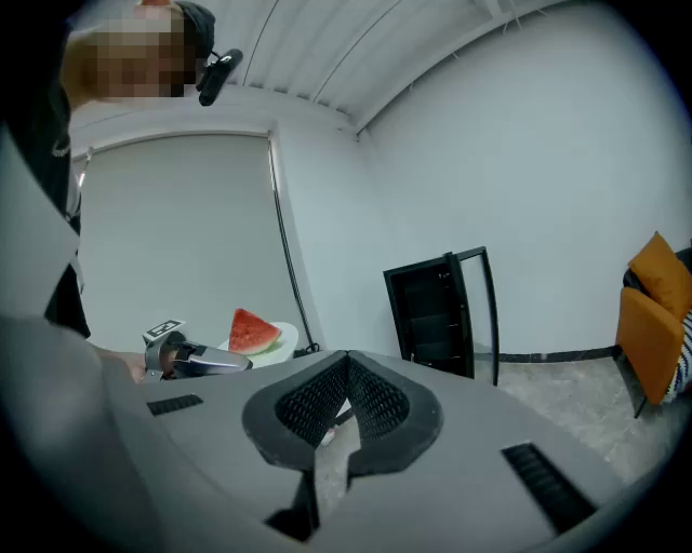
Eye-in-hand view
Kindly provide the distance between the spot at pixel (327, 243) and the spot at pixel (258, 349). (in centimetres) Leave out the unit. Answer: 111.8
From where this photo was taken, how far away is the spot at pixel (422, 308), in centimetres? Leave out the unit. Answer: 104.8
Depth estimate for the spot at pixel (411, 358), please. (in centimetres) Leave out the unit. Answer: 93.1
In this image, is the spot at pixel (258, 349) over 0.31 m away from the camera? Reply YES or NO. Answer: NO
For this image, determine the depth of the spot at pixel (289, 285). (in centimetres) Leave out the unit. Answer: 116.5
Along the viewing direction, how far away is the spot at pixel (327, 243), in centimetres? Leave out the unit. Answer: 127.2
